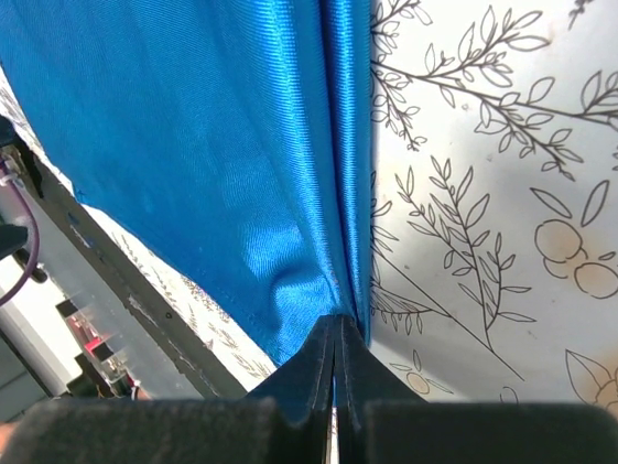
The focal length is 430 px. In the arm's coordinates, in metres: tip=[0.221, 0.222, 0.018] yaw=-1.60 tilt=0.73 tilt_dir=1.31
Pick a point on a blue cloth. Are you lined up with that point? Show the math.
Blue cloth: pixel (205, 120)
Spot straight below the gripper: (344, 317)
Gap right in the image ≈ -0.055 m
Gap up in the image ≈ 0.057 m
Image right, in the arm's axes = (cos(yaw), sin(yaw)) = (cos(-1.60), sin(-1.60)) = (-0.029, -1.000)
Image up, in the arm's axes = (-sin(yaw), cos(yaw)) = (1.000, -0.029)
Move = gap right * image right + gap up * image up = -0.055 * (-0.029, -1.000) + 0.057 * (1.000, -0.029) = (0.059, 0.053) m
Target = tip + move = (0.221, 0.222) + (0.059, 0.053) = (0.280, 0.275) m
Length of the move = sqrt(0.059^2 + 0.053^2) = 0.079 m
Lined up (within 0.02 m)? 0.079 >= 0.02, so no
